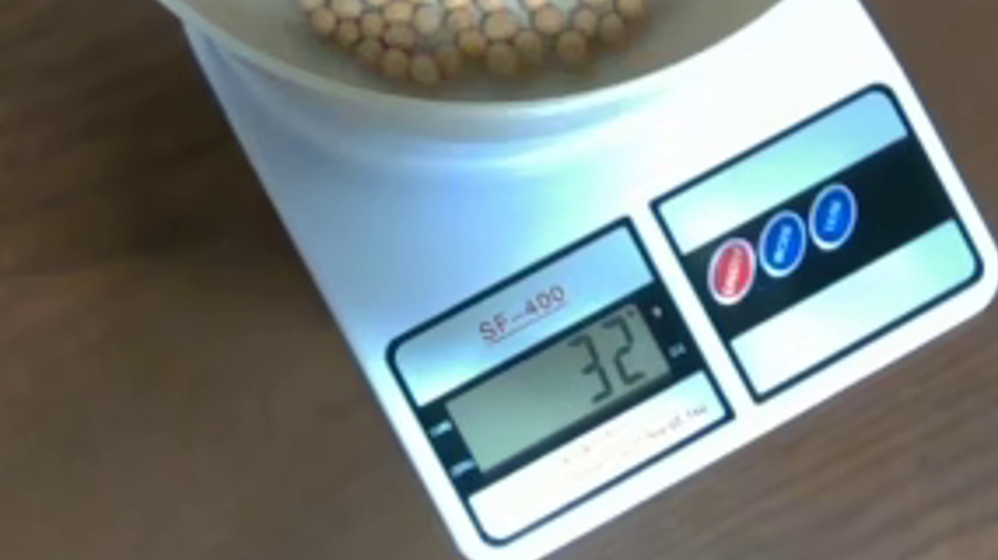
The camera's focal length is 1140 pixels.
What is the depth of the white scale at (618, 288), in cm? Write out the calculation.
Real span ≈ 15.0 cm
Edges: (336, 314), (874, 28)
Span in pixels = sqrt((874 - 336)^2 + (314 - 28)^2) = 609 px
Distance = focal length * real span / span in pixels = 1140 * 15.0 / 609 = 28.1 cm
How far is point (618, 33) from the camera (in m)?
0.26
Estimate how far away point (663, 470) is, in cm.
27.2
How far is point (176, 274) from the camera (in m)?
0.29
